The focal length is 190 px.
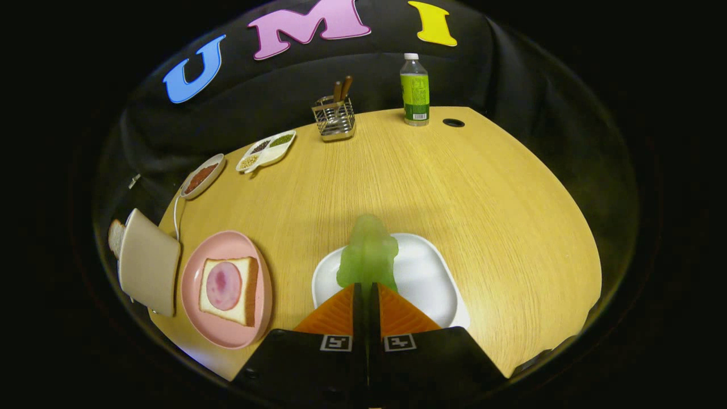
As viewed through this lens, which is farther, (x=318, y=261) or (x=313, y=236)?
(x=313, y=236)

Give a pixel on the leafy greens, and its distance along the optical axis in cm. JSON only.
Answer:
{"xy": [368, 253], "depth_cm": 15.9}

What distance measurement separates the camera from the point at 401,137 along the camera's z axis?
35.4cm

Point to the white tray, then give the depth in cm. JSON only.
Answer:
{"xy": [431, 278], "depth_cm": 16.7}

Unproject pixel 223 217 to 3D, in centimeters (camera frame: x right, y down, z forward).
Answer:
(-29.0, 1.2, 28.8)

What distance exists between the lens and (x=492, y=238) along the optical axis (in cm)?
18.5

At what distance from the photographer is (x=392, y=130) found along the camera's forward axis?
0.38m

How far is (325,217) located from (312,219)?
1.9 cm

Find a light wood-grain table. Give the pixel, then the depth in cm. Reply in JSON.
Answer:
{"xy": [466, 187], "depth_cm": 24.2}

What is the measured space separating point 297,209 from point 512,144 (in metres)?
0.47

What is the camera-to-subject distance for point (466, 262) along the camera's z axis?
0.17 meters

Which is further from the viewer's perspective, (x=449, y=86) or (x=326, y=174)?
(x=449, y=86)

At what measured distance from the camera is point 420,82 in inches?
10.78

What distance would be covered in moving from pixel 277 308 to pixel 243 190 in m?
0.29

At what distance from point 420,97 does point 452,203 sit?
0.27m

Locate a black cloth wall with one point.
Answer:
(528, 85)

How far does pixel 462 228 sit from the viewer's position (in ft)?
0.66

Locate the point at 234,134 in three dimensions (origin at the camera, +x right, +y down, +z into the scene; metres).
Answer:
(-0.496, -0.328, 0.492)

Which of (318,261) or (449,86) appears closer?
(318,261)

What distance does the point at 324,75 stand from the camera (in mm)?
398

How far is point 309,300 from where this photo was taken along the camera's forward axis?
17.5 centimetres

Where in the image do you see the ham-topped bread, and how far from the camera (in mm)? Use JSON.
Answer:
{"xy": [228, 289], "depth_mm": 161}

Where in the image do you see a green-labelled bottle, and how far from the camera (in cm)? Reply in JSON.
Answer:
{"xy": [415, 90], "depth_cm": 29.2}
